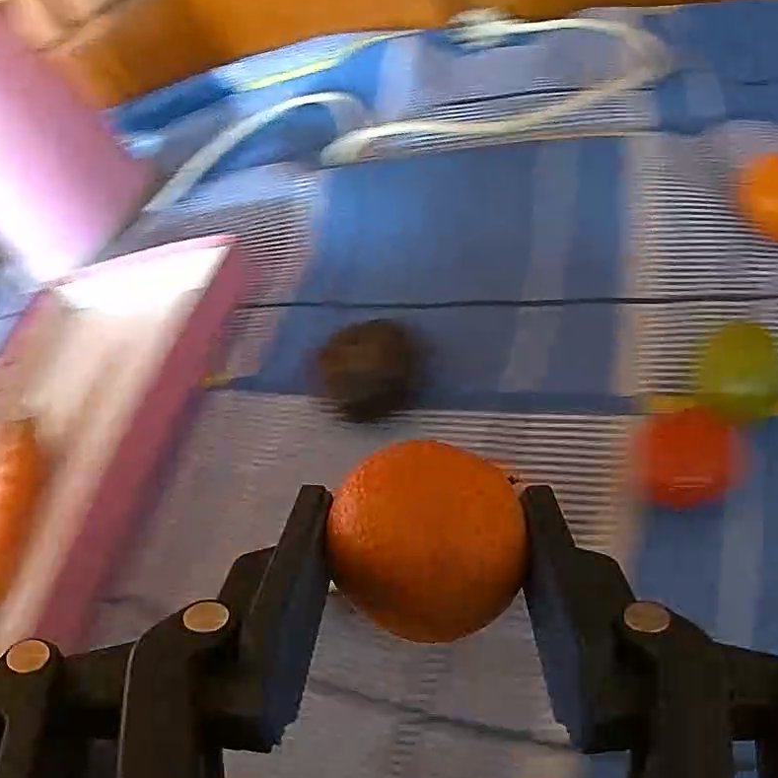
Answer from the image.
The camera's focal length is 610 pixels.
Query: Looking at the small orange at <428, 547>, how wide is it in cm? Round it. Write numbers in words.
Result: three centimetres
